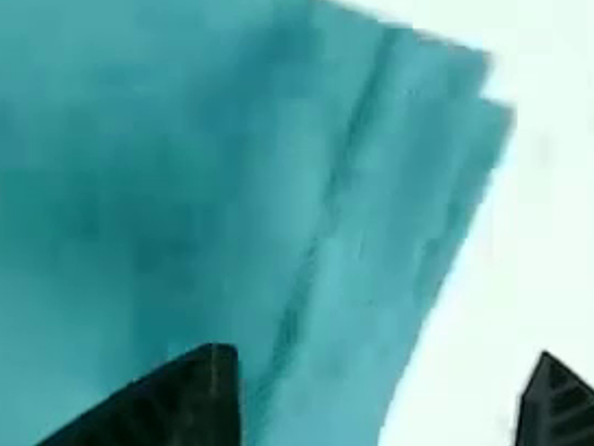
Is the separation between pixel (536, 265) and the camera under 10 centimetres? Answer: nope
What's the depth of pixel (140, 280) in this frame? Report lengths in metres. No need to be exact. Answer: about 0.19 metres
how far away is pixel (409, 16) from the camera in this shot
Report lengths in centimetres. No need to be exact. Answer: about 24 centimetres
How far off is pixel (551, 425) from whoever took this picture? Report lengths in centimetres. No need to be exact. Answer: about 11 centimetres
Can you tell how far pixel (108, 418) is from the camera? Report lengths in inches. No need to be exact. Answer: about 5 inches
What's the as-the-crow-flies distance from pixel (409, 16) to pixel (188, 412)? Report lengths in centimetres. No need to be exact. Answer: about 14 centimetres
